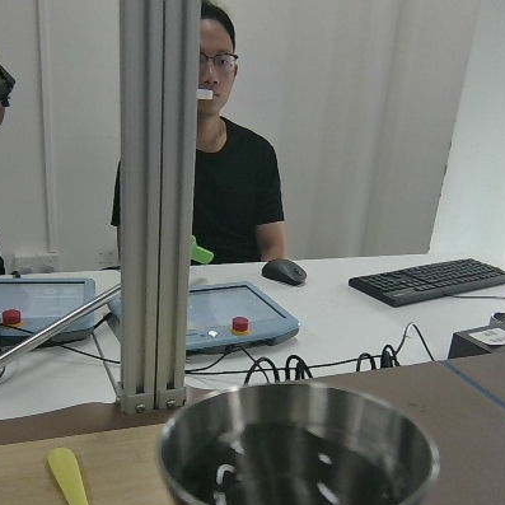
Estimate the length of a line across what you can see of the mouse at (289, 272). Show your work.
Actual size: about 9.4 cm
Endpoints: (266, 264), (306, 278)
Size in pixels = sqrt((306 - 266)^2 + (278 - 264)^2) = 42 px
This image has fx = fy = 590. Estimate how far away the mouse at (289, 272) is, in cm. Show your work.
Distance = focal length * actual size / size in pixels = 590 * 9.4 / 42 = 132.0 cm
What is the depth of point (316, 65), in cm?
262.5
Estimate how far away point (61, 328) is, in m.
0.903
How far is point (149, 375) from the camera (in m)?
0.589
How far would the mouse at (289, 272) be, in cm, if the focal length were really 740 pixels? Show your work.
Distance = focal length * actual size / size in pixels = 740 * 9.4 / 42 = 165.6 cm
